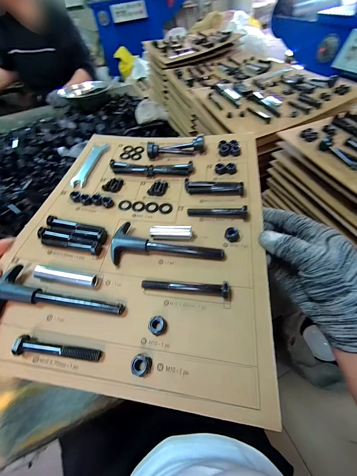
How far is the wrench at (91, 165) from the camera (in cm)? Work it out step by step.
Opposite edges: (103, 144), (74, 187)
Real size across the view ≈ 8.8 cm
Apparent size = √((103 − 74)² + (187 − 144)²) = 52 px
Focal length ≈ 200 px
Distance from the camera = focal length × real size ÷ apparent size = 200 × 8.8 ÷ 52 = 33.8 cm
